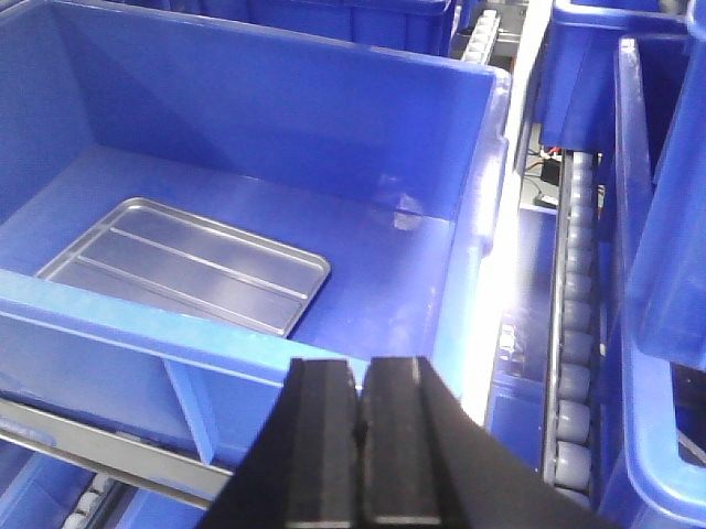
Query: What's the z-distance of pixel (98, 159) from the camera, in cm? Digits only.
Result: 64.1
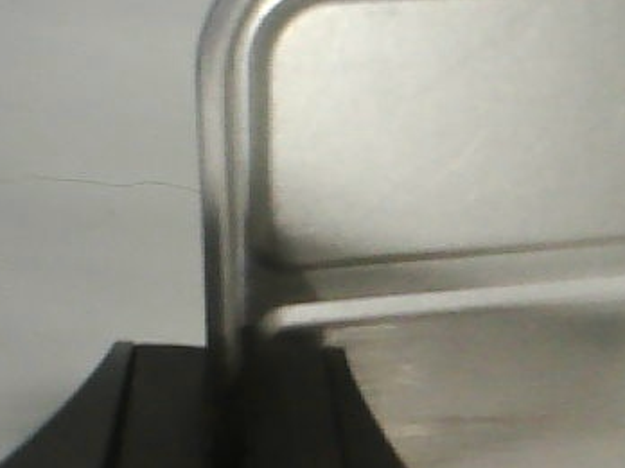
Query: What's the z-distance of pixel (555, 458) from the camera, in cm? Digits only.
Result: 17.7
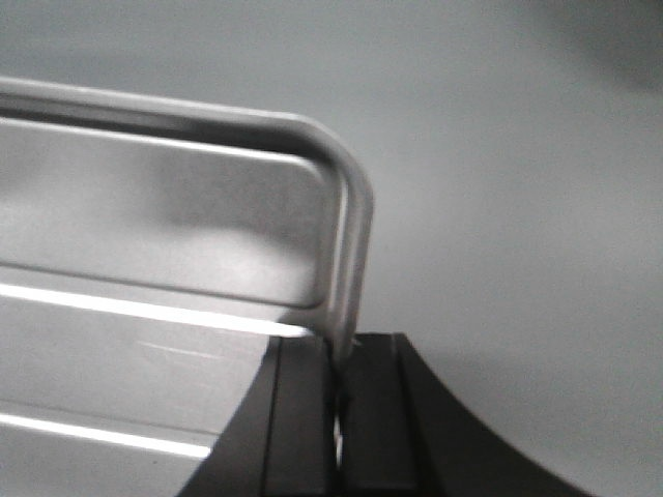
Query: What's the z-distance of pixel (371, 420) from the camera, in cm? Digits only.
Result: 8.6
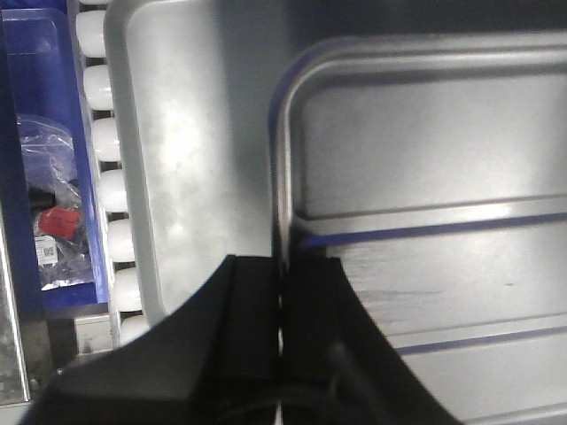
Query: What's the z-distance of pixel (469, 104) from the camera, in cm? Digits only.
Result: 11.7
